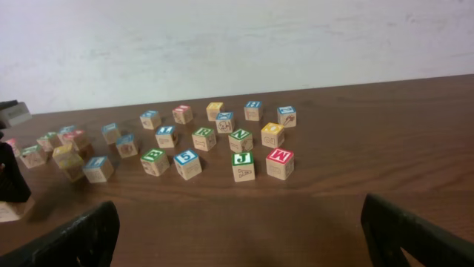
The approach depth from the fingertips to the green block at [242, 159] is about 22.2cm.
The side-to-side move that centers the gripper on the green block at [242, 159] is 0.9cm to the right.
